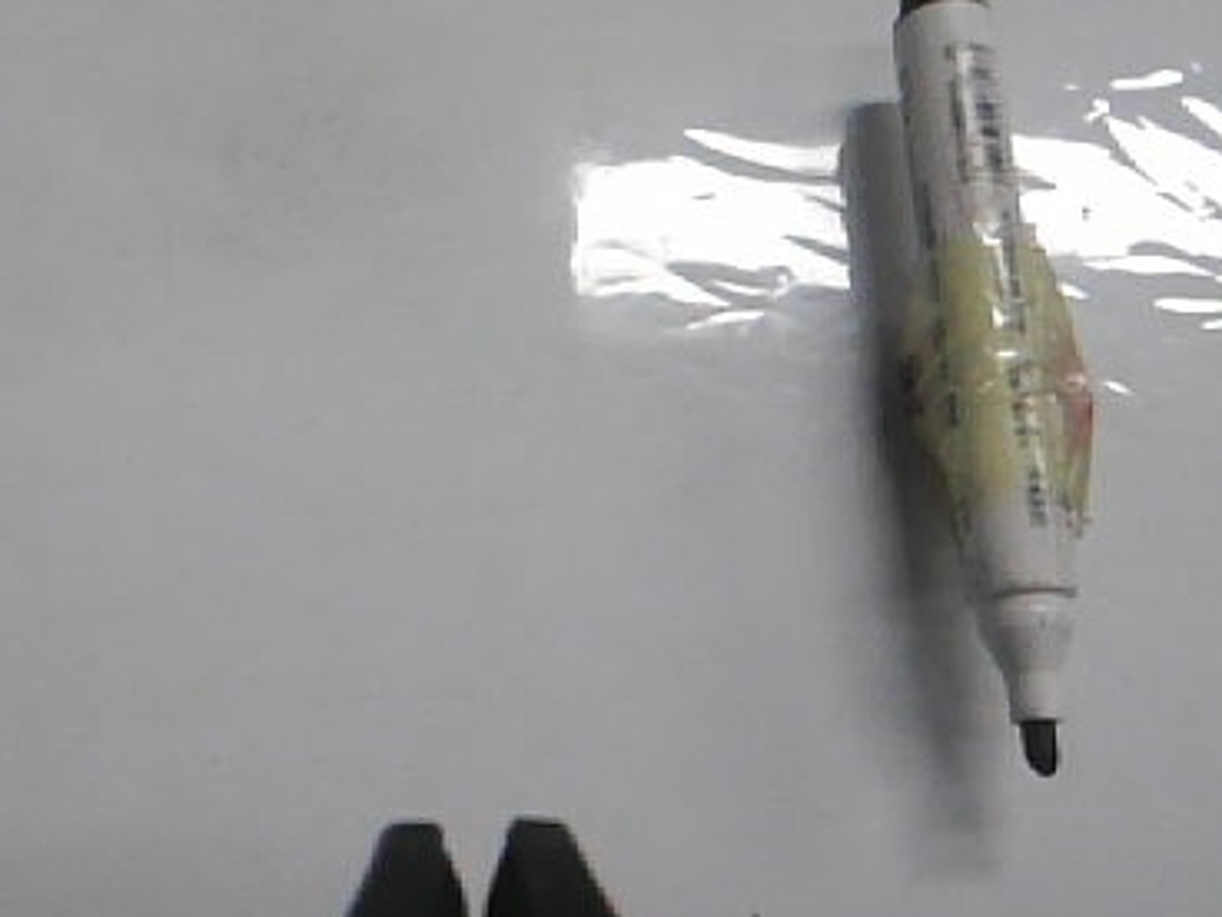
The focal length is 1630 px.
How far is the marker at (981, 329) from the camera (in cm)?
26.8
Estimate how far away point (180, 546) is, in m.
0.262
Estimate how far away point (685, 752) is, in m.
0.252
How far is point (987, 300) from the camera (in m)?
0.250
